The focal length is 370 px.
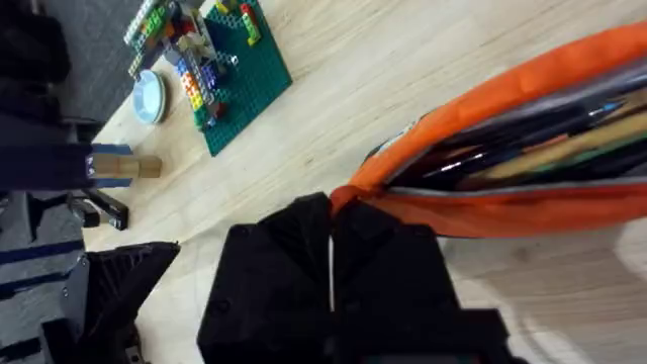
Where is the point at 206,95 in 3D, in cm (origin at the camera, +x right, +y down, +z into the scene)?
(-12.3, -8.3, 37.5)

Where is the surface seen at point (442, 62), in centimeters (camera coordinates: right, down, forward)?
(9.0, -9.0, 29.1)

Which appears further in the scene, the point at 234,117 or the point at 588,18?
the point at 234,117

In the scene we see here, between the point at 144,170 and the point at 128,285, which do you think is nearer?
the point at 128,285

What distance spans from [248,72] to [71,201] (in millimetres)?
470

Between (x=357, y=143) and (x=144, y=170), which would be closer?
(x=357, y=143)

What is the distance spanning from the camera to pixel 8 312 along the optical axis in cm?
408.4

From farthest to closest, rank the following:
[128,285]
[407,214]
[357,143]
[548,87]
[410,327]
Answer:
1. [357,143]
2. [128,285]
3. [407,214]
4. [548,87]
5. [410,327]

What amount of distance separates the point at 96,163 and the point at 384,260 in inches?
19.85

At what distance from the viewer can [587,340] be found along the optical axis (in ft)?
0.78

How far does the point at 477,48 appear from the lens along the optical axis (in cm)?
27.4

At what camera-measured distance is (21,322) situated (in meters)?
3.76

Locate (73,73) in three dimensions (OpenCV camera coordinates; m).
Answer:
(-2.282, -0.929, 3.304)

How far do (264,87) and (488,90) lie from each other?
0.888 ft

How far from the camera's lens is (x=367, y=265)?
4.93 inches

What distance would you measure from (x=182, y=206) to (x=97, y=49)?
3120 millimetres

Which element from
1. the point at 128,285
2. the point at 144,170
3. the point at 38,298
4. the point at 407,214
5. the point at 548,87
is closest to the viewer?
the point at 548,87

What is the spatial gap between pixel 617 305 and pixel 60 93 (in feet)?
14.33

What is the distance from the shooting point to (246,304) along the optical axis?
0.11 meters

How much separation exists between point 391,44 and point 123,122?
0.52 meters

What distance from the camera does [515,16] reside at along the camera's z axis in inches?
10.15

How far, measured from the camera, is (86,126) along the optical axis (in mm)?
1573

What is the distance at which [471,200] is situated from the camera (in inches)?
7.43
